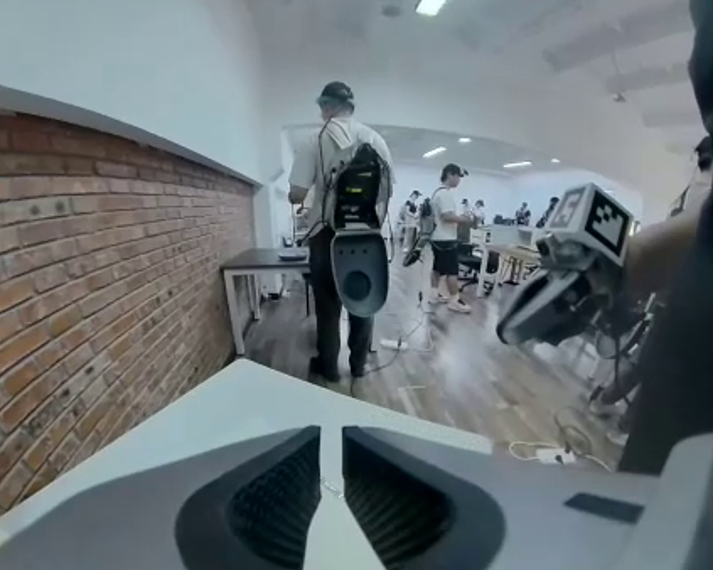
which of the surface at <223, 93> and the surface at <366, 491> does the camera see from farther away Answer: the surface at <223, 93>
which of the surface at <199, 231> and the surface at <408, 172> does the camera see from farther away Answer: the surface at <408, 172>
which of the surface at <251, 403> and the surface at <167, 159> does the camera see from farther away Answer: the surface at <167, 159>
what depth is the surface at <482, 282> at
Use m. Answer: It's 3.59 m away.
